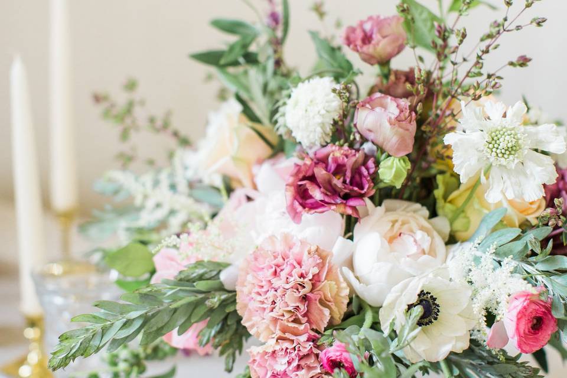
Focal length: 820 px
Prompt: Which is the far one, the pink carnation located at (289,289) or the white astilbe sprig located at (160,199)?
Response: The white astilbe sprig

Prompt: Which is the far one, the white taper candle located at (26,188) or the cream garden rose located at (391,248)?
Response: The white taper candle

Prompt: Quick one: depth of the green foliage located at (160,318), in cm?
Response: About 52.7 centimeters

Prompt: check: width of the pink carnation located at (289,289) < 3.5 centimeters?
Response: No

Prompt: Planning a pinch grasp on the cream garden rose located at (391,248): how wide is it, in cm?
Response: About 7.4 centimeters

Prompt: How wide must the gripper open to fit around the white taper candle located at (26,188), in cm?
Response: About 2.1 centimeters

